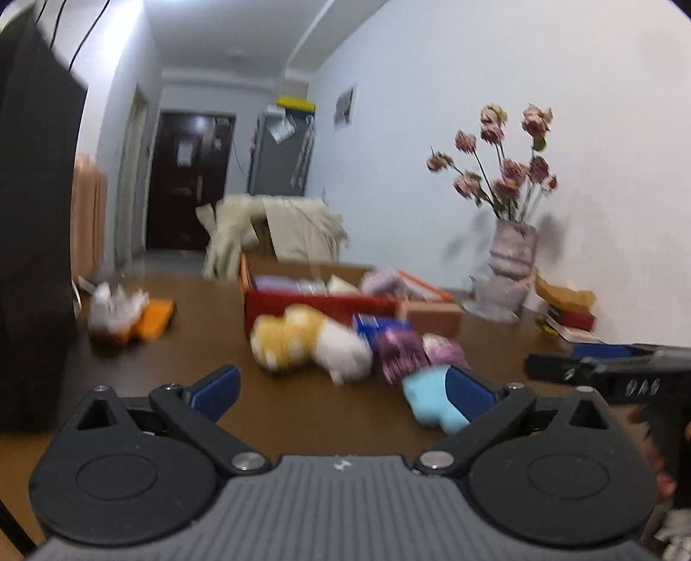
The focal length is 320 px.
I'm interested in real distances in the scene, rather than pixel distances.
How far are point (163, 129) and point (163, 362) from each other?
15.741 feet

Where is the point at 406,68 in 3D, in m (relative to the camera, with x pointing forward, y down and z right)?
(1.471, -1.221, 0.345)

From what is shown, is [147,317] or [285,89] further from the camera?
[285,89]

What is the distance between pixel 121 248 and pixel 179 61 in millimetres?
2577

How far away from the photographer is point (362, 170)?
195.1 cm

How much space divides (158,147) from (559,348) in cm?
498.1

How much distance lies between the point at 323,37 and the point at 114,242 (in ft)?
9.768

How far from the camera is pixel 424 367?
344mm

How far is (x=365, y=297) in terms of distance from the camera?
45.4 cm

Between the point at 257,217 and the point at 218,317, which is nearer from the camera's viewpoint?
the point at 218,317

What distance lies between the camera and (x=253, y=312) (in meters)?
0.408

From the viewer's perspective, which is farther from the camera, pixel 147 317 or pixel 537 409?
pixel 147 317

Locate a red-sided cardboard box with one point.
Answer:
(319,304)

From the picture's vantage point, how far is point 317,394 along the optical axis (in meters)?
0.320

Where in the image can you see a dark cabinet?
[30,241]

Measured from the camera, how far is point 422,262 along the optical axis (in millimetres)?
1392

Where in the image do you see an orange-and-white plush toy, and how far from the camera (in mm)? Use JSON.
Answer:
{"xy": [302, 344], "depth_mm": 345}

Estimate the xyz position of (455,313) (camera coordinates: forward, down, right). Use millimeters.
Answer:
(451, 36, 162)

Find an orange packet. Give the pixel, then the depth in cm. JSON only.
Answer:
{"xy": [155, 320], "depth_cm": 38.5}

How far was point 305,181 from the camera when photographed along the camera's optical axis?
308.9cm

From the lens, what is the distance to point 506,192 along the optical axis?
0.737m
